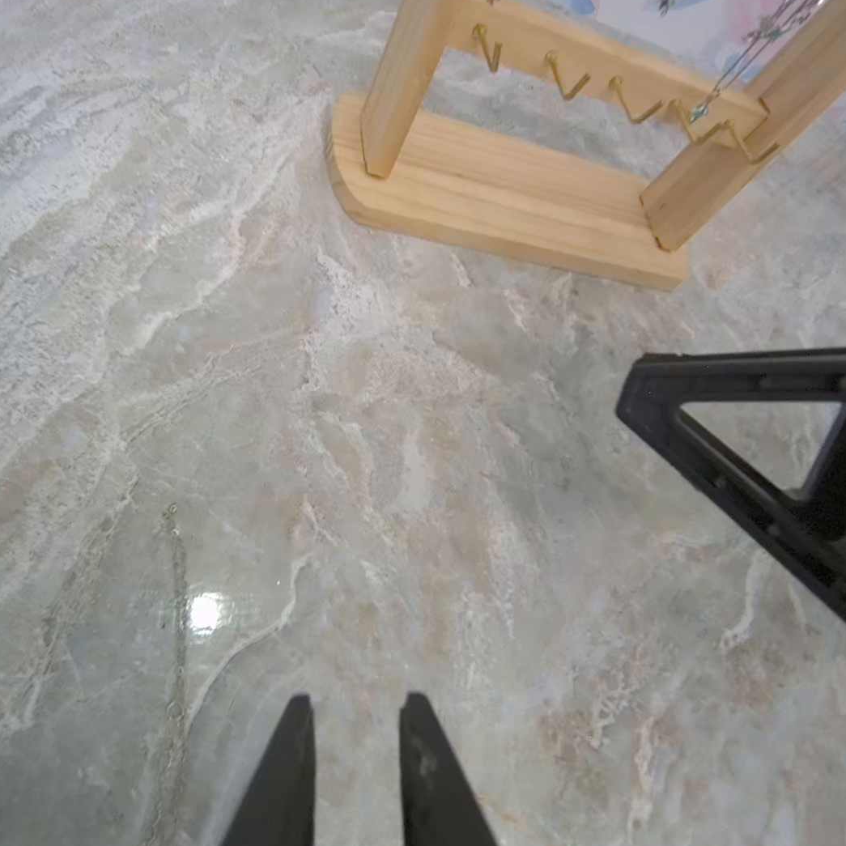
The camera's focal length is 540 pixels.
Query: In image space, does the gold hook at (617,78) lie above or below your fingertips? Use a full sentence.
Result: The gold hook at (617,78) appears above the fingertips in the photo.
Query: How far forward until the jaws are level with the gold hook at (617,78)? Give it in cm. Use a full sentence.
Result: The gripper's remaining advance to be level with the gold hook at (617,78) is 25.2 centimetres.
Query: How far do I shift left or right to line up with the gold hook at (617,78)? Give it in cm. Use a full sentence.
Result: The left/right gap between the gripper fingers and the gold hook at (617,78) measures 13.0 centimetres to the right.
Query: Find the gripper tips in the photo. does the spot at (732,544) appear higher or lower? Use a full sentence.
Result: In the photo, the spot at (732,544) appears higher than the gripper tips.
